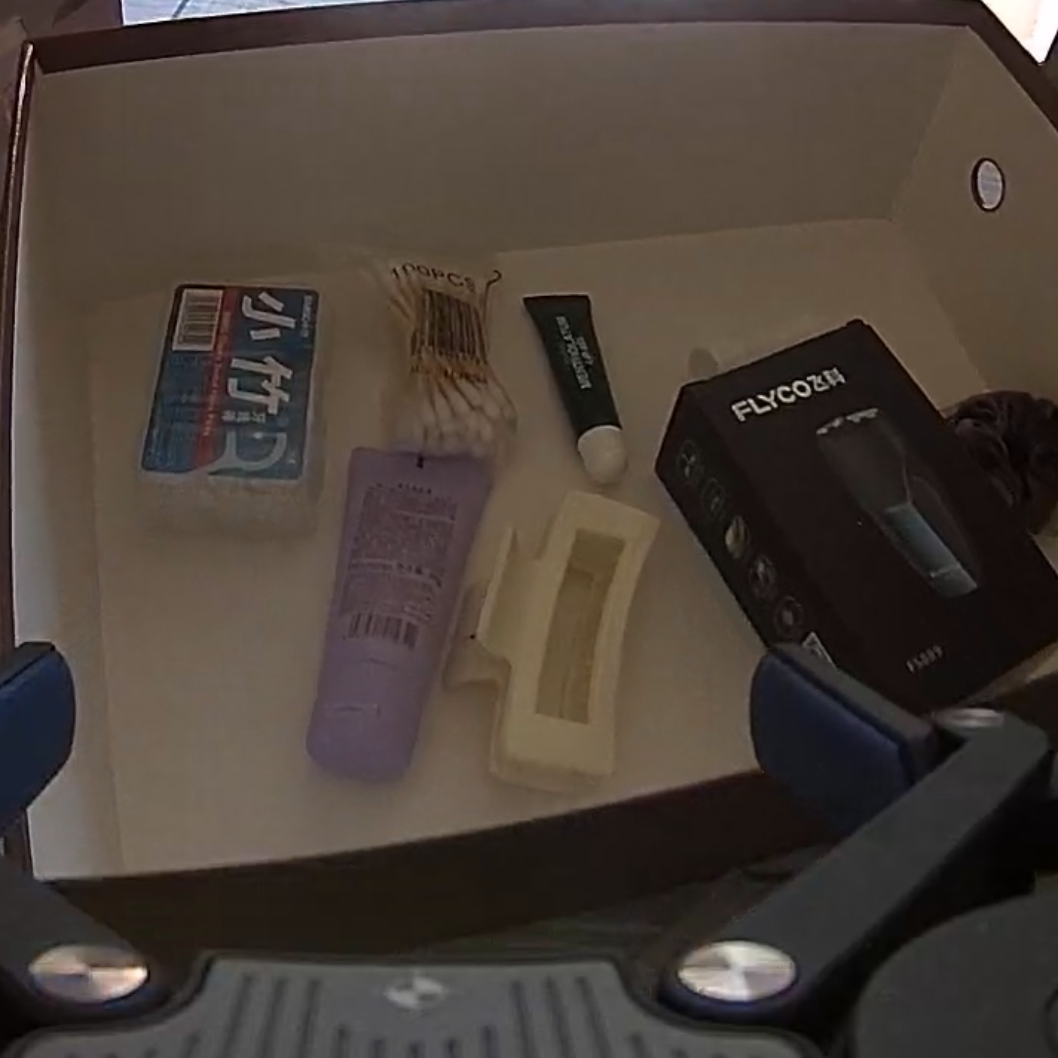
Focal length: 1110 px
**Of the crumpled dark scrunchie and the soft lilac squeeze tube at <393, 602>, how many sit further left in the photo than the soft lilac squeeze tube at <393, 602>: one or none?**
none

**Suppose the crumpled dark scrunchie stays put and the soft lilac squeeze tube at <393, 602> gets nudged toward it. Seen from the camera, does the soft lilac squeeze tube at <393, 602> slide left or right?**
right

